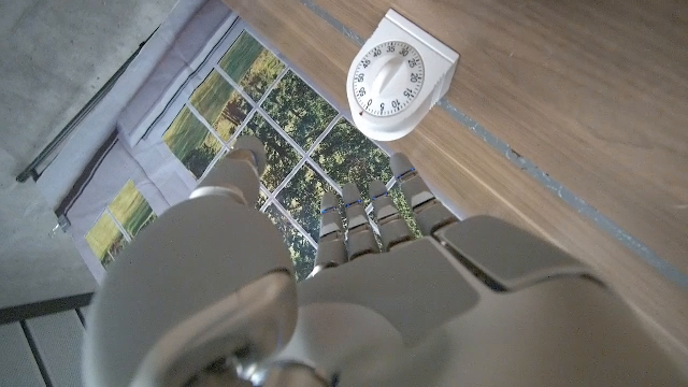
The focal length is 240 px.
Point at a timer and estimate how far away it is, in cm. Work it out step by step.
Position in the image: (400, 75)
Edges: (356, 57), (431, 107)
Apparent span = sqrt((431 - 356)^2 + (107 - 57)^2) = 90 px
Physical span: about 8.6 cm
Depth = focal length * physical span / apparent span = 240 * 8.6 / 90 = 22.9 cm
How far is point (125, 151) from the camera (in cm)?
73.2
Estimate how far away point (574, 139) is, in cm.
17.6
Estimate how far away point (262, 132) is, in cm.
64.0
